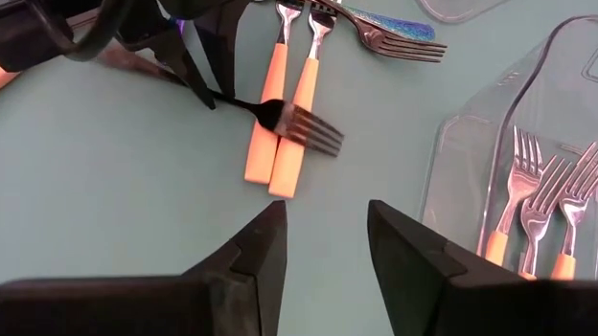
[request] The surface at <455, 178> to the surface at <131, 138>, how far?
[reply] 24.7 centimetres
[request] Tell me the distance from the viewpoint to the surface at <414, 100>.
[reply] 25.6 centimetres
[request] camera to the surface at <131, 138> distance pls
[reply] 22.0 centimetres
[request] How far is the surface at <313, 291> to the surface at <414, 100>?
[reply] 16.9 centimetres
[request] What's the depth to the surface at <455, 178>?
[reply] 24.7 centimetres
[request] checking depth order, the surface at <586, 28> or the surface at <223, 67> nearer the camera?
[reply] The surface at <223, 67>
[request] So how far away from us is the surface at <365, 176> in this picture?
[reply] 23.8 centimetres
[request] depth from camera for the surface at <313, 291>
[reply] 21.6 centimetres
